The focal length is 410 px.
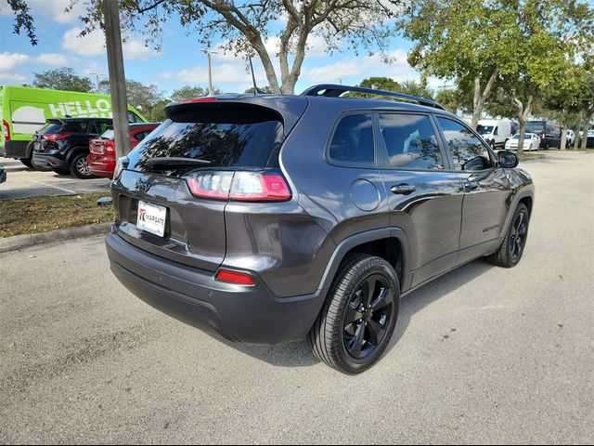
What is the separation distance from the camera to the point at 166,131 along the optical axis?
2895 millimetres

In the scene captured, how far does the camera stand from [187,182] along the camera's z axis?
2.30 meters

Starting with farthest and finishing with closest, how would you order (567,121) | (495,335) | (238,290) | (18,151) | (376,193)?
(567,121) → (18,151) → (495,335) → (376,193) → (238,290)

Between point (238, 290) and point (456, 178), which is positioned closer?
point (238, 290)

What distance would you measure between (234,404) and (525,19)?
20.0m

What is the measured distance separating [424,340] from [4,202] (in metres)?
7.58

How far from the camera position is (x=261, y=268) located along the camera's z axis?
82.8 inches

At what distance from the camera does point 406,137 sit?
10.2 ft

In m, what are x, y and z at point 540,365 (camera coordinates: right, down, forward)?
(1.64, 0.96, 2.79)

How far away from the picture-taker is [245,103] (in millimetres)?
2451

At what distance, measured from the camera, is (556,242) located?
609cm

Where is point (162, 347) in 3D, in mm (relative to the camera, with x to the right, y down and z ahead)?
(-939, 874, 2904)

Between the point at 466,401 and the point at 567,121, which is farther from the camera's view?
the point at 567,121

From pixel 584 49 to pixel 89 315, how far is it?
25.4 meters

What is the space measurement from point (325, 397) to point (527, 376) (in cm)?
133

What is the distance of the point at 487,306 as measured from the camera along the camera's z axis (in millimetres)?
3750

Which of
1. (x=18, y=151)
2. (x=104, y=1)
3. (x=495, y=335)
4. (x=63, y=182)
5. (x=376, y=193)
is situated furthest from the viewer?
(x=18, y=151)

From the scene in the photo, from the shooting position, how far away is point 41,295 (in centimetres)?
374

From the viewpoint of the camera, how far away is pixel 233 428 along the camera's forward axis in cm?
216

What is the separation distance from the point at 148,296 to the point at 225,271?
26.8 inches

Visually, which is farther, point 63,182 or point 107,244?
point 63,182

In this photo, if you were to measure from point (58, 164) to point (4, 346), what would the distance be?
9.82 metres

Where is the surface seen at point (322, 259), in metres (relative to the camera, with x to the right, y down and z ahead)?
(0.14, 0.20, 2.29)
